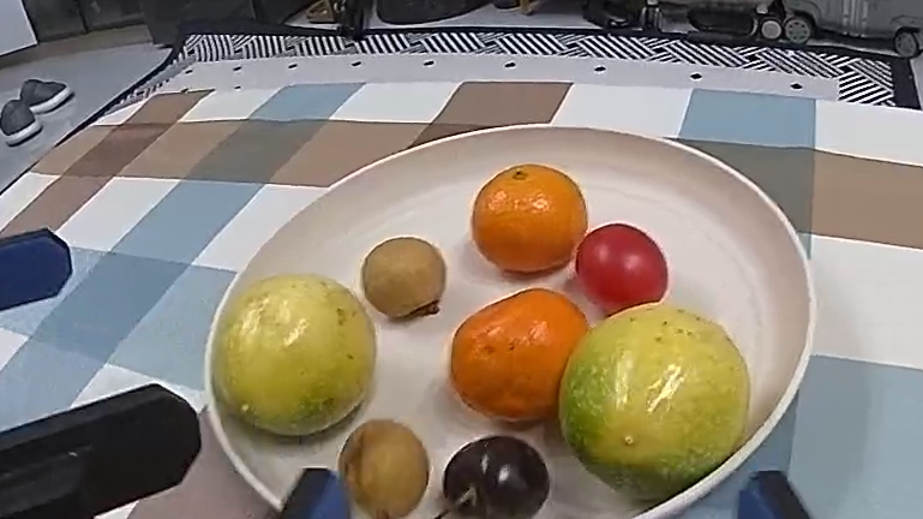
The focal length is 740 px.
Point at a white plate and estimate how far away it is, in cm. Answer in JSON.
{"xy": [738, 266], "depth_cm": 25.1}
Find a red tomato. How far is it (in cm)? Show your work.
Pixel: (618, 266)
Endpoints: (578, 277), (662, 255)
Span in the image = sqrt((662 - 578)**2 + (277 - 255)**2) = 87 px
Physical span ~ 2.8 cm
Depth = focal length * physical span / span in the image = 740 * 2.8 / 87 = 23.8 cm
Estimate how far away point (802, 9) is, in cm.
141.1
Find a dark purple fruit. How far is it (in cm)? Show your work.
Pixel: (498, 477)
Endpoints: (451, 458), (543, 501)
Span in the image = sqrt((543 - 451)**2 + (501 - 458)**2) = 102 px
Physical span ~ 2.6 cm
Depth = focal length * physical span / span in the image = 740 * 2.6 / 102 = 18.9 cm
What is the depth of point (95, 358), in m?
0.271
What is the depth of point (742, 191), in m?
0.256
